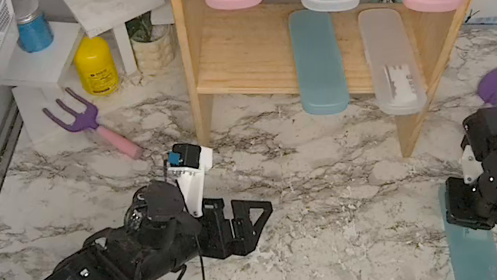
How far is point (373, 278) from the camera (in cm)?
87.9
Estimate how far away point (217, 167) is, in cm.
100.9
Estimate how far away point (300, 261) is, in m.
0.895
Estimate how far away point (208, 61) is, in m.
0.896
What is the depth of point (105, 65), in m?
1.036
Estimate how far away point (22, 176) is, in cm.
99.9
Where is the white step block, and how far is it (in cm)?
(33, 77), 96.7 cm
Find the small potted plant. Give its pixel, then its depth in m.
(153, 45), 1.091 m
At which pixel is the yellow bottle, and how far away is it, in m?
(95, 69), 1.035 m
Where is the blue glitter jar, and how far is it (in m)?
(35, 32), 0.959 m
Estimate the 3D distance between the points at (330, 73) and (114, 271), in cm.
45.1
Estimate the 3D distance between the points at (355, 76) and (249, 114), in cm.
29.1
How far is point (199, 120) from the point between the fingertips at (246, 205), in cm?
21.3
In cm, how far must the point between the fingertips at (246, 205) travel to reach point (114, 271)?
22.3
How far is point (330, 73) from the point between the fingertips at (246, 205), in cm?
25.7
